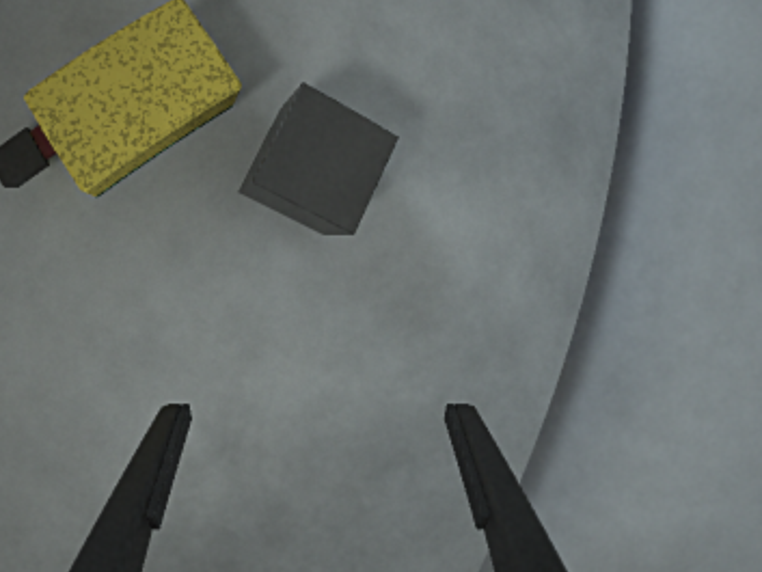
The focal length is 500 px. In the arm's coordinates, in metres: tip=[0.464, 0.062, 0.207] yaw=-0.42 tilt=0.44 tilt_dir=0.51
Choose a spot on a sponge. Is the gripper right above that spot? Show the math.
Sponge: at (132, 96)
Where the gripper would land: (241, 314)
Error right in the image ~ -0.057 m
Error up in the image ~ 0.114 m
Image right, in the arm's axes = (cos(yaw), sin(yaw)) = (cos(-0.42), sin(-0.42)) = (0.913, -0.408)
Image up, in the arm's axes = (-sin(yaw), cos(yaw)) = (0.408, 0.913)
Move = error right * image right + error up * image up = -0.057 * (0.913, -0.408) + 0.114 * (0.408, 0.913) = (-0.006, 0.127) m
Goal = tip + move = (0.464, 0.062) + (-0.006, 0.127) = (0.458, 0.189) m
Length of the move = sqrt((-0.006)**2 + 0.127**2) = 0.127 m
Lined up (within 0.02 m)? 0.127 >= 0.02, so no
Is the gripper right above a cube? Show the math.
Cube: at (320, 162)
Where the gripper would land: (241, 314)
Error right in the image ~ 0.032 m
Error up in the image ~ 0.079 m
Image right, in the arm's axes = (cos(yaw), sin(yaw)) = (cos(-0.42), sin(-0.42)) = (0.913, -0.408)
Image up, in the arm's axes = (-sin(yaw), cos(yaw)) = (0.408, 0.913)
Move = error right * image right + error up * image up = 0.032 * (0.913, -0.408) + 0.079 * (0.408, 0.913) = (0.061, 0.059) m
Goal = tip + move = (0.464, 0.062) + (0.061, 0.059) = (0.525, 0.121) m
Length of the move = sqrt(0.061**2 + 0.059**2) = 0.085 m
Lined up (within 0.02 m)? 0.085 >= 0.02, so no
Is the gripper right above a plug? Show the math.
Plug: at (22, 156)
Where the gripper would land: (241, 314)
Error right in the image ~ -0.121 m
Error up in the image ~ 0.090 m
Image right, in the arm's axes = (cos(yaw), sin(yaw)) = (cos(-0.42), sin(-0.42)) = (0.913, -0.408)
Image up, in the arm's axes = (-sin(yaw), cos(yaw)) = (0.408, 0.913)
Move = error right * image right + error up * image up = -0.121 * (0.913, -0.408) + 0.090 * (0.408, 0.913) = (-0.074, 0.132) m
Goal = tip + move = (0.464, 0.062) + (-0.074, 0.132) = (0.390, 0.194) m
Length of the move = sqrt((-0.074)**2 + 0.132**2) = 0.151 m
Lined up (within 0.02 m)? 0.151 >= 0.02, so no
